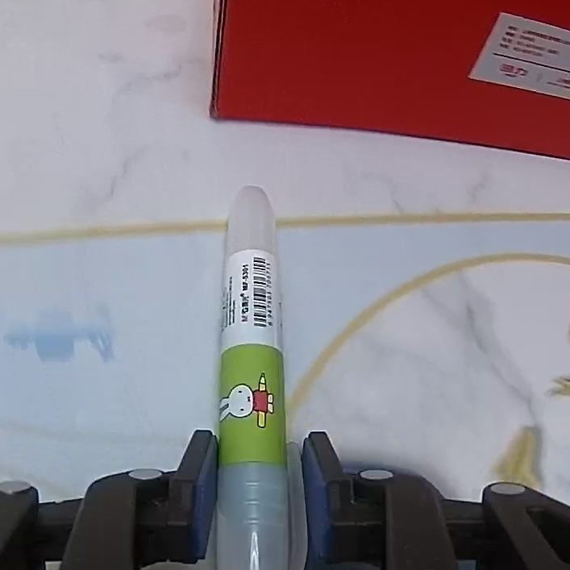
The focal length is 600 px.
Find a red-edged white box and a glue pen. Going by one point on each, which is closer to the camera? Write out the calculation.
Red-edged white box: at (567, 28), depth ≈ 19.7 cm
Glue pen: at (254, 447), depth ≈ 14.9 cm
Compare the depths: 14.9 < 19.7
Answer: glue pen
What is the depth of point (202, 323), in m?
0.197
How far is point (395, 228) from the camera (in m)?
0.229
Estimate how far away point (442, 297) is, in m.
0.215
